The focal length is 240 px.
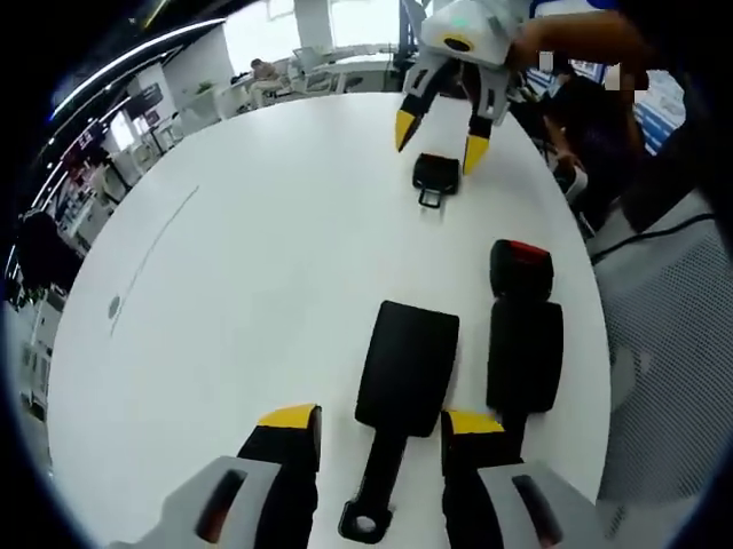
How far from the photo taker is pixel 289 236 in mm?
212

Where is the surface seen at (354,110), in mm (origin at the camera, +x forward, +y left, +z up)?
(384, 45, 362)

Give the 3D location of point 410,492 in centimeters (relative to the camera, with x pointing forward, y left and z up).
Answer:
(11.1, -2.1, -12.4)

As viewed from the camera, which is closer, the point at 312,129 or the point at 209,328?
the point at 209,328

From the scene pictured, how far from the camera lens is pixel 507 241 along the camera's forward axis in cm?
17.0

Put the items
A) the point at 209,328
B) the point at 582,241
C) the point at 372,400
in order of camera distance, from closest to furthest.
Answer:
the point at 372,400 < the point at 209,328 < the point at 582,241

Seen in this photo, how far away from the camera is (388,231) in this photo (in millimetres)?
209

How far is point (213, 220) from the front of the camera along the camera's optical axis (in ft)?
0.770

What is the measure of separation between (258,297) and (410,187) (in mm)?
187

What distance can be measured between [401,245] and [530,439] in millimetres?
185

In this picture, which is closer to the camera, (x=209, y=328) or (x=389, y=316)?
(x=389, y=316)

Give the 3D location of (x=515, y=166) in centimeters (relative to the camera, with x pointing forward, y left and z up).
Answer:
(27.4, -20.0, 18.1)

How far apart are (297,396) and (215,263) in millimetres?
155

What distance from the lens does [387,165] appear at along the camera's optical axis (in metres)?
0.263

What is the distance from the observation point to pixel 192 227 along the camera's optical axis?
0.767 feet

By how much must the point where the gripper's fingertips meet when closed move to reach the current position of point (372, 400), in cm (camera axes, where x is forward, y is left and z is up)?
(0.2, 0.6, 0.2)

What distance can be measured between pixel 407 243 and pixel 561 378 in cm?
17.2

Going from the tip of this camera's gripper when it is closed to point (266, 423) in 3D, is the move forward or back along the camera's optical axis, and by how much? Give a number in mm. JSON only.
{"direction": "back", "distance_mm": 35}

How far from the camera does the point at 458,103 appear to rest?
42.2cm

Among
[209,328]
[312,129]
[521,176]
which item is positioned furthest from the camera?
[312,129]

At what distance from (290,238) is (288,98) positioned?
125.07 inches

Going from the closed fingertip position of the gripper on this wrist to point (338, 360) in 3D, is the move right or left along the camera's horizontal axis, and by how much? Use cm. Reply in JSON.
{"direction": "left", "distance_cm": 2.9}

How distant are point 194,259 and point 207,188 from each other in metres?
0.150

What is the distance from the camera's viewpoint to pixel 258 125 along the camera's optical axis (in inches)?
15.55

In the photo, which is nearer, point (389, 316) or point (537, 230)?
point (389, 316)

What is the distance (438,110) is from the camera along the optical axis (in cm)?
38.4

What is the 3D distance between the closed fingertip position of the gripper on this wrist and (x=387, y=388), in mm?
9
